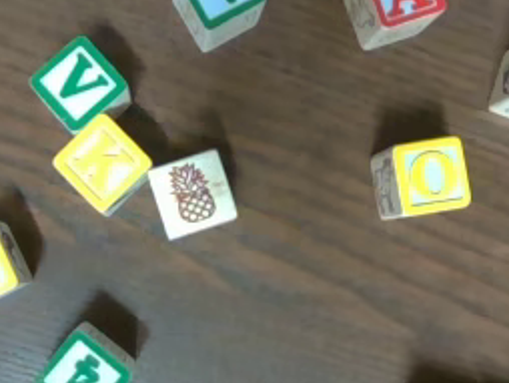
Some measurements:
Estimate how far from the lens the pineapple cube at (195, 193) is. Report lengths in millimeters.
Relative to the camera, the pineapple cube at (195, 193) sits at a depth of 266 millimeters.
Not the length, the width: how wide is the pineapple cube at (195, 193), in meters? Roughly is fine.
In reality, the pineapple cube at (195, 193) is 0.03 meters wide.
